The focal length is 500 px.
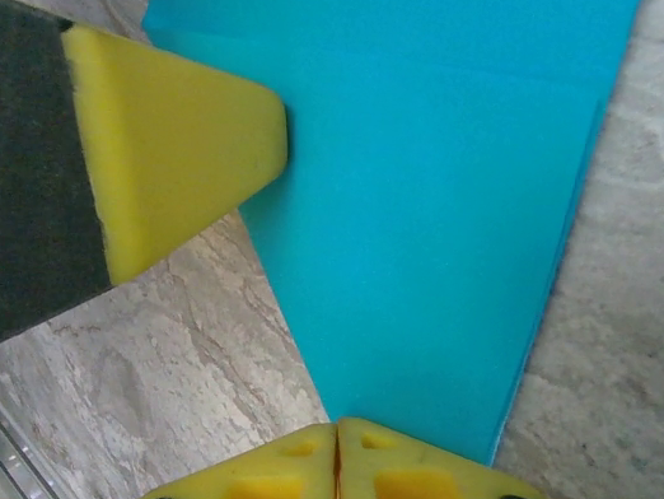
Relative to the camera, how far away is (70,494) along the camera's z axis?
0.209 meters

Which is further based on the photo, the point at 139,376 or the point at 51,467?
the point at 51,467

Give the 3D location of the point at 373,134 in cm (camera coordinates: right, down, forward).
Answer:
(0.7, -1.9, 8.2)

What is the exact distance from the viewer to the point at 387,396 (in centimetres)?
9.1

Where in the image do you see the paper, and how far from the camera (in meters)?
(433,205), 0.078 meters

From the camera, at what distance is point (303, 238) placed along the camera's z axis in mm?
97

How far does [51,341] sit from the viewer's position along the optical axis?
0.614 feet

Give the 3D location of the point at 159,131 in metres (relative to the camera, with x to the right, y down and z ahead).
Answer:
(-0.025, -0.017, 0.071)

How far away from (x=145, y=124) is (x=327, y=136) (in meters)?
0.032

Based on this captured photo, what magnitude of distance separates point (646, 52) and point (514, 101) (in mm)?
16

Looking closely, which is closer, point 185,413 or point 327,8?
point 327,8

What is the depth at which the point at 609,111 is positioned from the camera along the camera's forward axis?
62 mm

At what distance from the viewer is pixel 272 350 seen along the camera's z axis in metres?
0.110

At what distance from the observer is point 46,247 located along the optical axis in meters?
0.068

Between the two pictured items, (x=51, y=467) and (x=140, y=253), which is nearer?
(x=140, y=253)

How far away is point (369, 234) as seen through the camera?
87 millimetres

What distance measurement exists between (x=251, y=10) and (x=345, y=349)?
0.067m

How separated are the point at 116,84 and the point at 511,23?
0.053 metres
